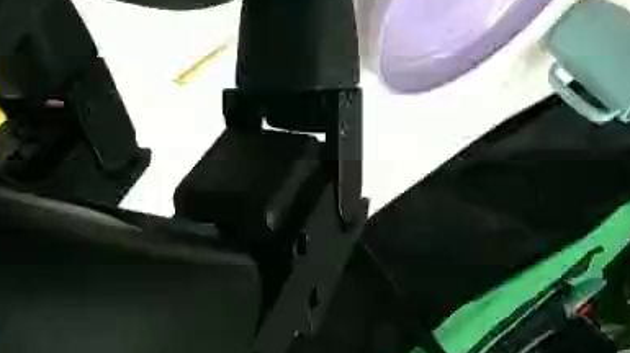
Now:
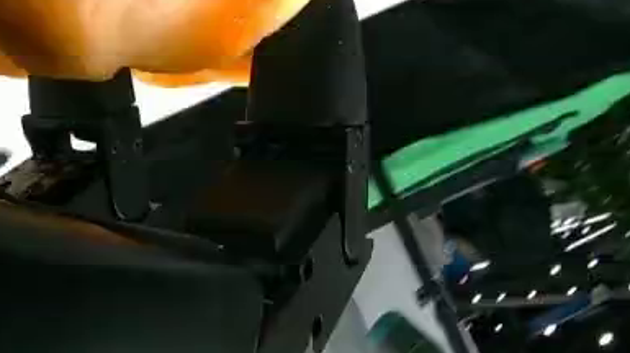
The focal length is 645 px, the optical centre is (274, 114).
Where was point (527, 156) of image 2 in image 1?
[572, 300]
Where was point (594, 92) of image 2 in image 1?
[612, 224]
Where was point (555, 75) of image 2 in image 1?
[568, 217]
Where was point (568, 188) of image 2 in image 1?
[627, 330]
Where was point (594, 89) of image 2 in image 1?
[610, 221]
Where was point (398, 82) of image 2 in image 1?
[427, 254]
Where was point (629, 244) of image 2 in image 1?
out of view
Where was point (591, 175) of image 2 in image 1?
out of view
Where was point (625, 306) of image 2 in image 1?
out of view
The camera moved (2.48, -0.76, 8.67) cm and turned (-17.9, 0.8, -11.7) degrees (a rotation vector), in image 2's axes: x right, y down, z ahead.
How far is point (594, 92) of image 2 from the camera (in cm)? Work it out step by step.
Same point in image 1: (612, 224)
Lens distortion: small
Without the rotation = (612, 224) rotated by (17.9, -0.8, 11.7) degrees = (586, 86)
Parallax in x = 586 − 594 = -8 px, too small to triangulate
Estimated depth ≈ 100.7 cm
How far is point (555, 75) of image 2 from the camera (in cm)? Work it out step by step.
Same point in image 1: (568, 217)
Lens distortion: small
Without the rotation = (568, 217) rotated by (17.9, -0.8, 11.7) degrees = (547, 71)
Parallax in x = 547 − 555 = -8 px, too small to triangulate
Estimated depth ≈ 93.0 cm
